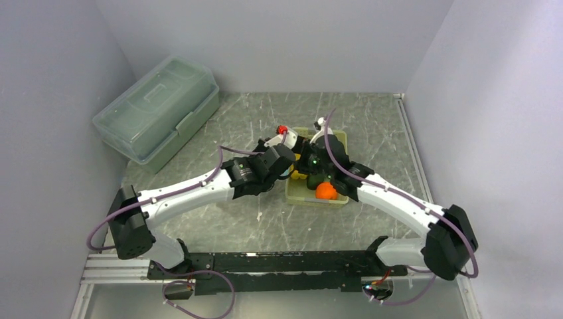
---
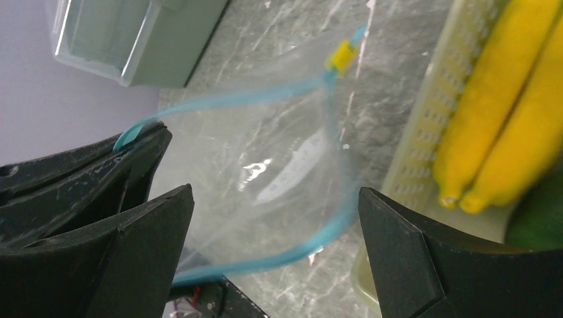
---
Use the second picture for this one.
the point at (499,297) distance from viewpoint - 5.5 centimetres
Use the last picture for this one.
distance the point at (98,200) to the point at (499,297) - 15.5 centimetres
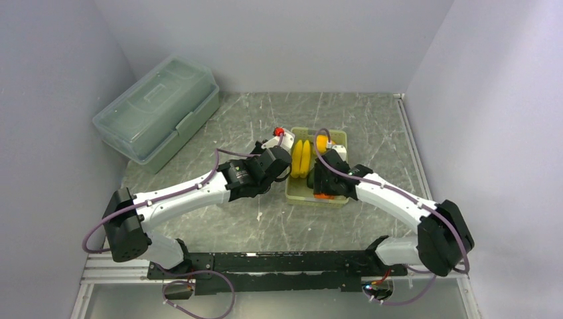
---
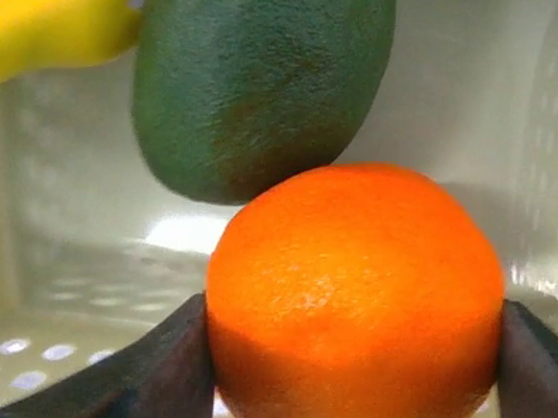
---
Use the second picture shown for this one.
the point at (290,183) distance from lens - 38.2 centimetres
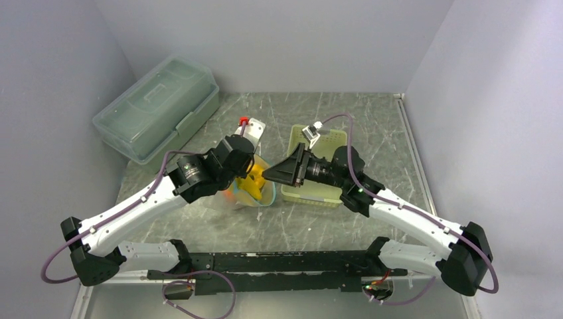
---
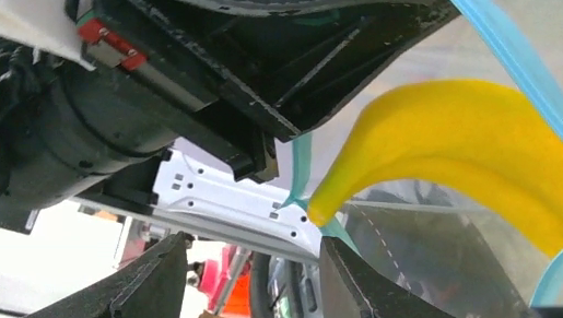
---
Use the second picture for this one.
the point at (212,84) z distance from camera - 51.8 centimetres
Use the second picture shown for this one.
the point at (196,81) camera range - 55.5 centimetres
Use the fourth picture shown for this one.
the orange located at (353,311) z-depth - 11.4 centimetres
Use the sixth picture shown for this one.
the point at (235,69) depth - 16.9 centimetres
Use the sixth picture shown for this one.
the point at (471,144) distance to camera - 18.5 centimetres
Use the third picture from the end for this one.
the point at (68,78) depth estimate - 20.5 centimetres
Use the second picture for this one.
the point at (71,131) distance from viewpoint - 60.0 centimetres
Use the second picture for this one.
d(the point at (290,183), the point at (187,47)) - 32.1 centimetres
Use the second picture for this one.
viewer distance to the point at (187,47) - 51.1 centimetres
